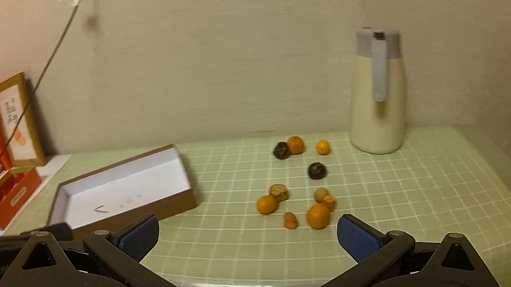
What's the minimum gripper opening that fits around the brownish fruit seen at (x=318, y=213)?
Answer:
approximately 38 millimetres
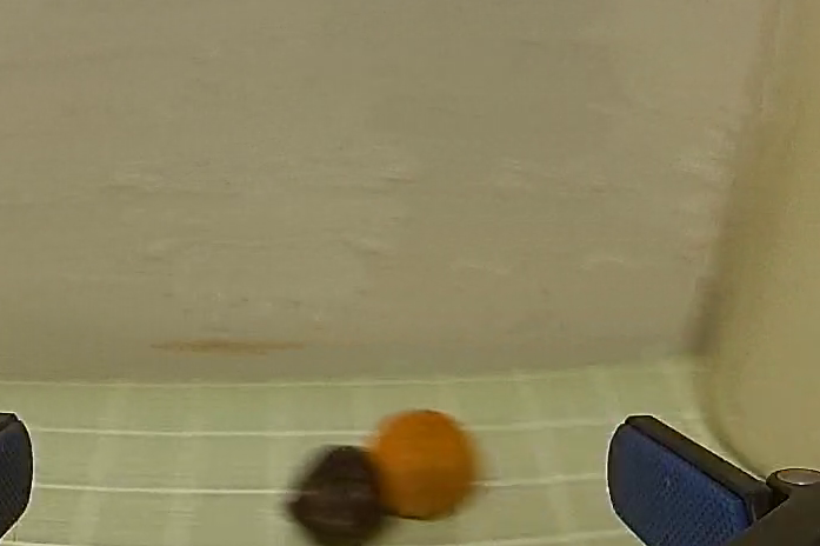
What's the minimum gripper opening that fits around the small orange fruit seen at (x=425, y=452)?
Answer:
approximately 38 millimetres
